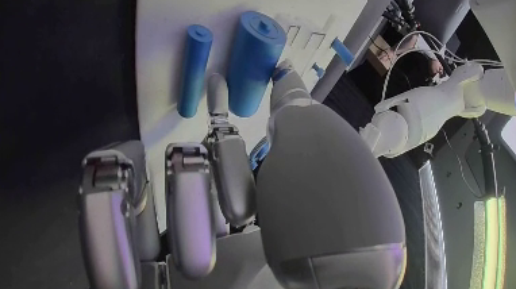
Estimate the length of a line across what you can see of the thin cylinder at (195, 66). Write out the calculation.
Real size ≈ 5.0 cm
Edge pixels: (189, 117), (200, 26)
Apparent size = √((200 − 189)² + (117 − 26)²) = 92 px
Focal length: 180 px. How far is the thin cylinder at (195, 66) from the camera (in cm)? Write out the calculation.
Distance from the camera = focal length × real size ÷ apparent size = 180 × 5.0 ÷ 92 = 9.8 cm
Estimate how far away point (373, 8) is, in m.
0.379
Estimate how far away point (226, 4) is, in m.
0.096
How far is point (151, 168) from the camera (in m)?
0.142
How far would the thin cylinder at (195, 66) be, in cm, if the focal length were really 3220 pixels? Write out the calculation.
Distance from the camera = focal length × real size ÷ apparent size = 3220 × 5.0 ÷ 92 = 175.0 cm
